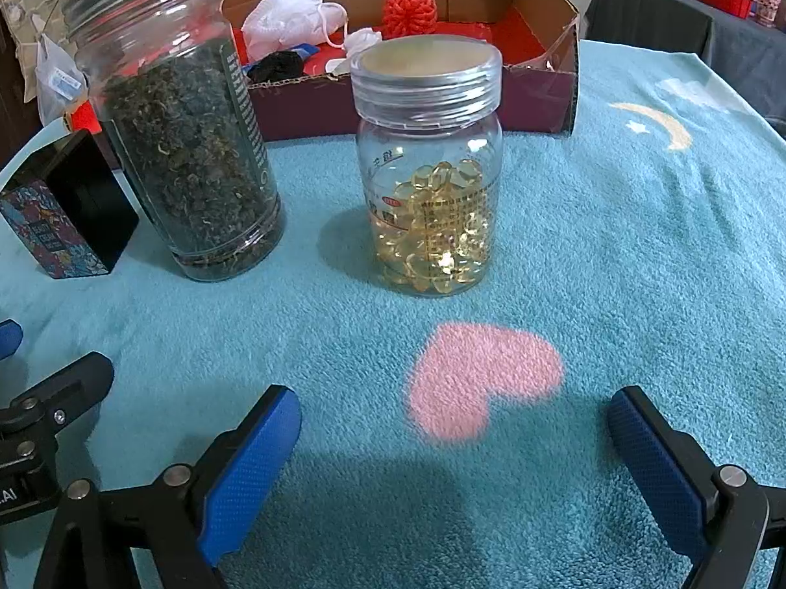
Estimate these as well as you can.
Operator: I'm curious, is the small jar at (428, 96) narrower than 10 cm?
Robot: yep
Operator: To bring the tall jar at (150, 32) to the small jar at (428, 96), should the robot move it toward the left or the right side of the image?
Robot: right
